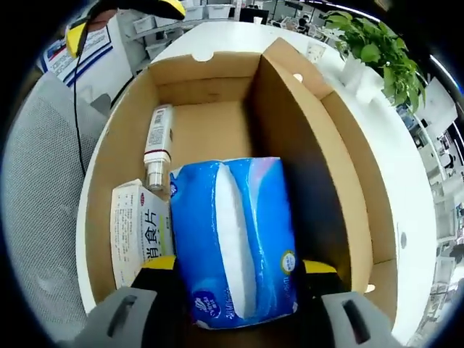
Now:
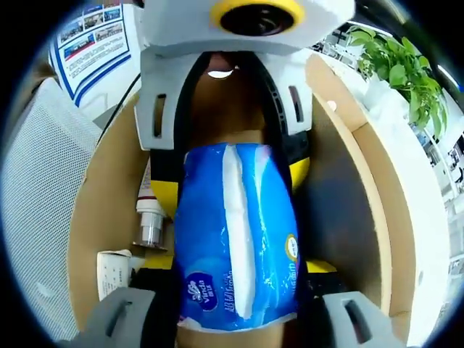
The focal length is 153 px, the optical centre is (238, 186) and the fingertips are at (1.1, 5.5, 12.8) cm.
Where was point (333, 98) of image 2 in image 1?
[298, 71]
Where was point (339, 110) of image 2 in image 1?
[306, 81]
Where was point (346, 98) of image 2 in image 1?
[312, 71]
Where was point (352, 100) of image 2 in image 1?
[318, 72]
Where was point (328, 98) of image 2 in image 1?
[293, 72]
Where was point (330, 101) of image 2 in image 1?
[296, 74]
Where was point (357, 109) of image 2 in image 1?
[323, 80]
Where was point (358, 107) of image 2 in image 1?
[324, 78]
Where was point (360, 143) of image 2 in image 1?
[330, 111]
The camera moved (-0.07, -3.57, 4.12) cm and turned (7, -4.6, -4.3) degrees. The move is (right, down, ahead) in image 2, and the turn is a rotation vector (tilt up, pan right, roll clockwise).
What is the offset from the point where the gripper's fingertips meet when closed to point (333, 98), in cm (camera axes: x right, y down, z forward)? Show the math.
Match in image 1: (298, 71)
Lens distortion: too large to triangulate
Estimated depth ≈ 14.2 cm
Right of the camera ≈ 11.9 cm
Down from the camera ≈ -11.2 cm
Offset = (right, down, depth) - fingertips = (11.9, -11.2, 14.2) - (1.1, 5.5, 12.8) = (10.8, -16.7, 1.4) cm
Would closing now pinch that exact spot? no
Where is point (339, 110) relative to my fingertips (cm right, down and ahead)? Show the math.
Match in image 1: (306, 81)
Lens distortion: too large to triangulate
Estimated depth ≈ 15.6 cm
Right of the camera ≈ 13.8 cm
Down from the camera ≈ -10.4 cm
Offset = (right, down, depth) - fingertips = (13.8, -10.4, 15.6) - (1.1, 5.5, 12.8) = (12.7, -15.9, 2.8) cm
Would closing now pinch that exact spot? no
